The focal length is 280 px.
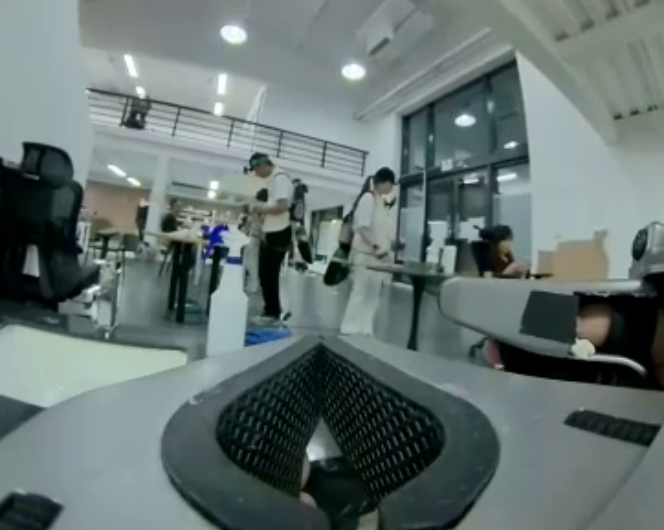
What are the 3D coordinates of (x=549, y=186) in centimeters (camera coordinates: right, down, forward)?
(308.7, -95.9, 327.0)

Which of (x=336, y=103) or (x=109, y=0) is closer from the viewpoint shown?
(x=109, y=0)

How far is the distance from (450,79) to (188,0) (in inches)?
225.90

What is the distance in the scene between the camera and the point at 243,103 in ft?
22.047

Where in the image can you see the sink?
[52,365]

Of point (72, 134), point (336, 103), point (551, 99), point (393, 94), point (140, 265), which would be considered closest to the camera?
point (72, 134)

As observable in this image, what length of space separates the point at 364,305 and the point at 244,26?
6.224 metres

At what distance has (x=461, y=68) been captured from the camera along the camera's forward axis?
4.365m

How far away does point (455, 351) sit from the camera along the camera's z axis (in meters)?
2.473

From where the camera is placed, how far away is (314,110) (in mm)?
6593

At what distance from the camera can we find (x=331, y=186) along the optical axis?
6.906m

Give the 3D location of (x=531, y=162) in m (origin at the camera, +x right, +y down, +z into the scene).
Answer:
(3.008, -1.388, 3.474)

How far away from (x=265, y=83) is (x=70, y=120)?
15.804ft

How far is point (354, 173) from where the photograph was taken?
7354mm

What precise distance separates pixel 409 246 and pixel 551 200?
10.790 feet

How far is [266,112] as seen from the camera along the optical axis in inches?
241.01

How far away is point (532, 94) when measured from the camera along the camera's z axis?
3.241m

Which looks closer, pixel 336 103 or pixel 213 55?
pixel 213 55
